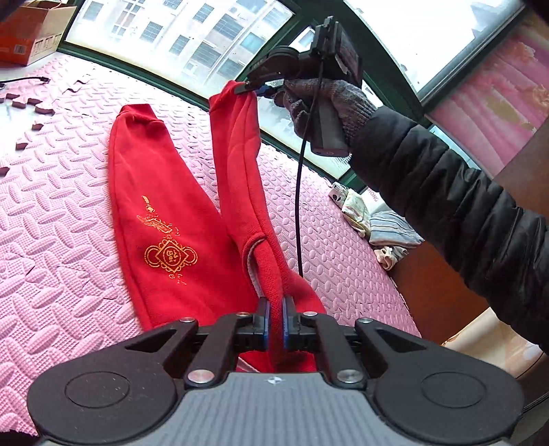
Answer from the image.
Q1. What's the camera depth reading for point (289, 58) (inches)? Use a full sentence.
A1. From the viewpoint of this photo, point (289, 58) is 9.9 in away.

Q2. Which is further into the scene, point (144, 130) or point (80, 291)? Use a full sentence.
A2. Of point (144, 130) and point (80, 291), the more distant from the viewpoint is point (144, 130).

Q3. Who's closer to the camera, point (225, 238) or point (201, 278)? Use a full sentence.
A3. Of point (225, 238) and point (201, 278), the one in front from the camera's view is point (201, 278).

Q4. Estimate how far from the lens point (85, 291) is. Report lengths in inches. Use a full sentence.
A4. The distance between the lens and point (85, 291) is 6.6 in.

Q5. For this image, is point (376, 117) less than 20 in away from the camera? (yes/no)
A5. Yes

